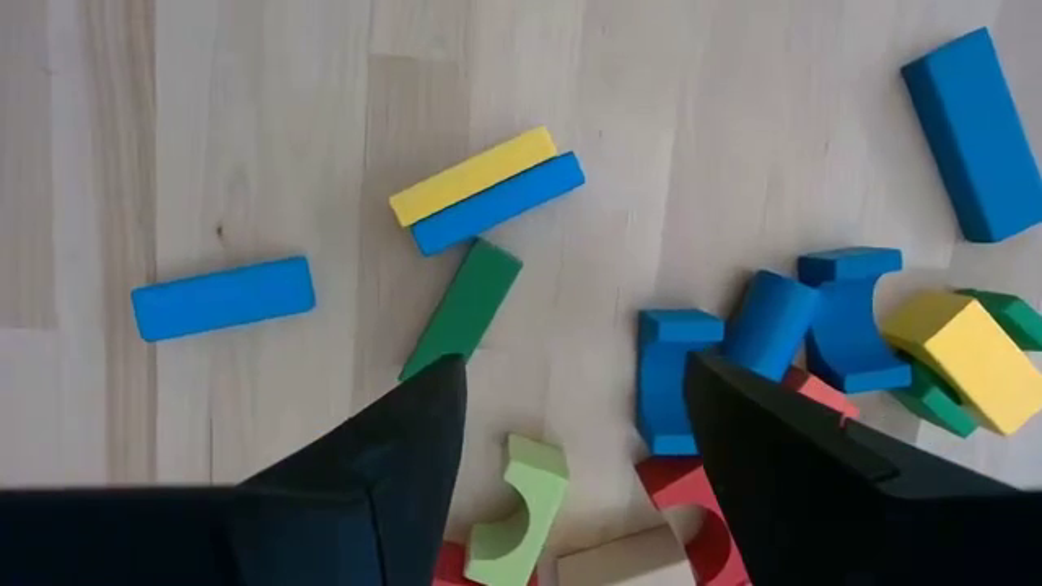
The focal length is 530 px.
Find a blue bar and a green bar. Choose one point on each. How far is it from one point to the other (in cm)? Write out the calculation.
Blue bar: at (240, 295), depth ≈ 23.1 cm
Green bar: at (476, 293), depth ≈ 23.4 cm
Gap in the image plane ≈ 10.4 cm
Depth gap = 23.4 - 23.1 = 0.3 cm
Straight-line distance = √(gap in the image plane² + depth gap²) = √(10.4² + 0.3²) = 10.4 cm
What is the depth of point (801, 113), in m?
0.242
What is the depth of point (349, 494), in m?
0.056
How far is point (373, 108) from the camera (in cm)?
23.7
